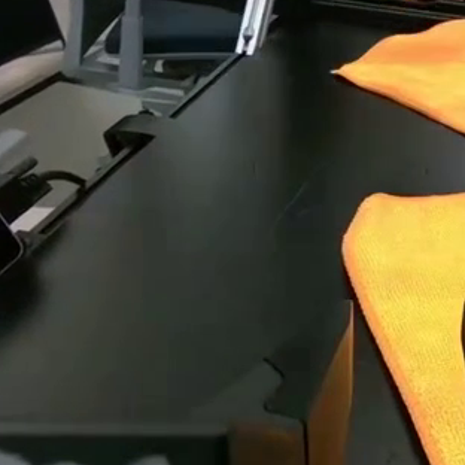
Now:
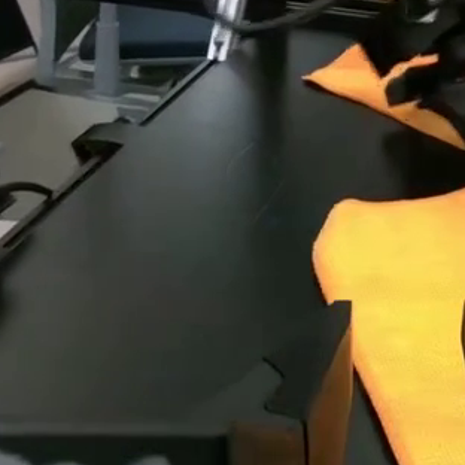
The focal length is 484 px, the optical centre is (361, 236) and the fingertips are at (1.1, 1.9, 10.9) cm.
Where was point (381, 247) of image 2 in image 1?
[412, 242]
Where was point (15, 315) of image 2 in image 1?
[50, 302]
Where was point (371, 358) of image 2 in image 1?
[401, 352]
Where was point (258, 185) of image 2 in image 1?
[287, 178]
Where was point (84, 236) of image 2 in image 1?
[116, 225]
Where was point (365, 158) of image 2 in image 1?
[397, 153]
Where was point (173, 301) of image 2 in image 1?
[204, 292]
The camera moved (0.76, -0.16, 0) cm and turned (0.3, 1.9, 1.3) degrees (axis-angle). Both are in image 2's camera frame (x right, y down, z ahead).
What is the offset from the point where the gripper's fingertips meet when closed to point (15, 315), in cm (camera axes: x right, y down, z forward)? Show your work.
Same point in image 1: (50, 302)
Lens distortion: small, but the shift is too small to rely on once the turn is undone
Depth ≈ 23.8 cm
Right of the camera ≈ -17.2 cm
Down from the camera ≈ 3.9 cm
From the fingertips = (right, down, depth) − fingertips = (-17.2, 3.9, 23.8) − (1.1, 1.9, 10.9) = (-18.3, 2.0, 12.9) cm
If I closed now, would that point be between the fingertips? no
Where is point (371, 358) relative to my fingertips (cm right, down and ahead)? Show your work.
Same point in image 1: (401, 352)
Lens distortion: small
Without the rotation = (401, 352) rotated by (-0.3, -1.9, -1.3) degrees = (388, 354)
Parallax in x = 388 − 371 = 17 px
Pixels from centre = 388 − 361 = 27 px
Depth = (focal length × move right − pixels from centre × move ahead) ÷ parallax = (484 × 0.76 − 27 × 0) ÷ 17 = (367.84 − 0) ÷ 17 = 367.84 ÷ 17 = 21.6 cm
Right of the camera = (x − centre x) × depth ÷ focal length = (371 − 361) × 21.6 ÷ 484 = 0.4 cm
Down from the camera = (y − centre y) × depth ÷ focal length = (358 − 236) × 21.6 ÷ 484 = 5.4 cm
From the fingertips = (right, down, depth) − fingertips = (0.4, 5.4, 21.6) − (1.1, 1.9, 10.9) = (-0.7, 3.5, 10.7) cm
If I closed now, would that point be between the fingertips? no
